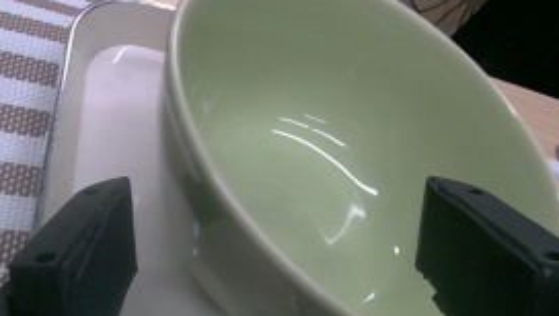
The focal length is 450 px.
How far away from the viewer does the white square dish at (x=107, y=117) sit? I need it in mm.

154 mm

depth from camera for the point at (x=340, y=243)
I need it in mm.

166 mm

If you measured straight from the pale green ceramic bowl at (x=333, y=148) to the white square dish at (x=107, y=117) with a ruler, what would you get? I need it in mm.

85 mm

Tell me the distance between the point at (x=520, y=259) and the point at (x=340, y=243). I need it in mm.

98 mm

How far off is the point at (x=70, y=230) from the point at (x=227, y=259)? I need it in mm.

33 mm

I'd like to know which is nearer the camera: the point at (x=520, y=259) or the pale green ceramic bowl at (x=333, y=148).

the point at (x=520, y=259)

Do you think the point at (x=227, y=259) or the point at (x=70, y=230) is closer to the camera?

the point at (x=70, y=230)

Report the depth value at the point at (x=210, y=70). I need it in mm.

136 mm

